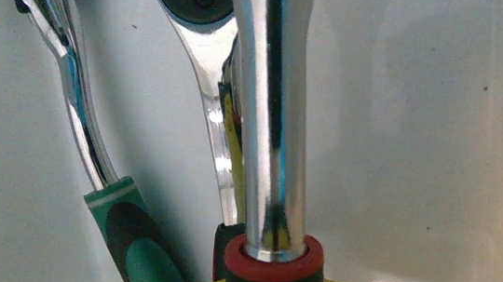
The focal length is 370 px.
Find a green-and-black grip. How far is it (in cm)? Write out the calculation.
Location: (136, 243)
Edge pixels: (112, 255), (160, 231)
Apparent size = sqrt((160 - 112)^2 + (255 - 231)^2) = 54 px
Real size ≈ 1.6 cm
Distance = focal length * real size / apparent size = 370 * 1.6 / 54 = 11.0 cm
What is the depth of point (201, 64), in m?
0.092
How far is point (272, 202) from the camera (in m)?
0.063
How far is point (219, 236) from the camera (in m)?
0.104
